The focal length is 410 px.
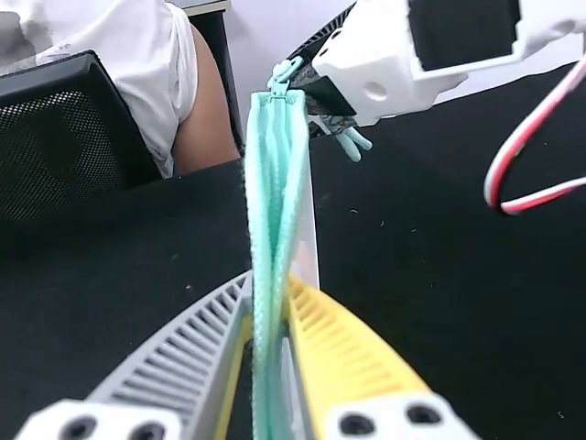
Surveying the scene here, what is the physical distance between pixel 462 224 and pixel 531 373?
0.547 ft

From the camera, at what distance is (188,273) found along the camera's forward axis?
0.435 m

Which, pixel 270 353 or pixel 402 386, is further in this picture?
pixel 270 353

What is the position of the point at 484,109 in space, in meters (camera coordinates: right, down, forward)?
(0.263, -0.150, 0.572)

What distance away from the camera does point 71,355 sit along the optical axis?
38.3cm

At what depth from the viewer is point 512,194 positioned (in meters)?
0.434

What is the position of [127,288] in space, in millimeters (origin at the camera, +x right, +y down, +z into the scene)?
(-175, 73, 438)

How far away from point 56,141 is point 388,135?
0.415 metres

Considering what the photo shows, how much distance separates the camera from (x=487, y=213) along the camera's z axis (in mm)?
422

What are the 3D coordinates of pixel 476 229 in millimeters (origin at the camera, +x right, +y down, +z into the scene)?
(179, 11, 406)

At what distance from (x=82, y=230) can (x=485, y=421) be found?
473 millimetres

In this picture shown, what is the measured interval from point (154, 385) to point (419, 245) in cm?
35.6

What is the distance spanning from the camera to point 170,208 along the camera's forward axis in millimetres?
524

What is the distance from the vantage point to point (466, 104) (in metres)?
0.595

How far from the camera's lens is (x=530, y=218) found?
40.1 cm

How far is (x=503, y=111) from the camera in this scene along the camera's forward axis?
1.839 ft

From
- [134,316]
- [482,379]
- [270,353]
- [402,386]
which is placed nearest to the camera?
[402,386]

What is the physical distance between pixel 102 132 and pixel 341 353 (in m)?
0.475

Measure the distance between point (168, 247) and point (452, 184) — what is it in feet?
1.092

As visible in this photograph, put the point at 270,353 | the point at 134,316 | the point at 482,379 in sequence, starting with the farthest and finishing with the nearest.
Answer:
the point at 134,316, the point at 482,379, the point at 270,353

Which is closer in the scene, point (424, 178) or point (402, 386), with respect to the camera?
point (402, 386)

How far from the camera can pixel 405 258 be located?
39.7 cm
